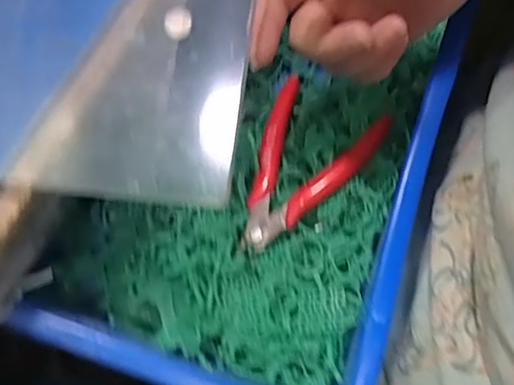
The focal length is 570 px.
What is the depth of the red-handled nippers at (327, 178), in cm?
34.8
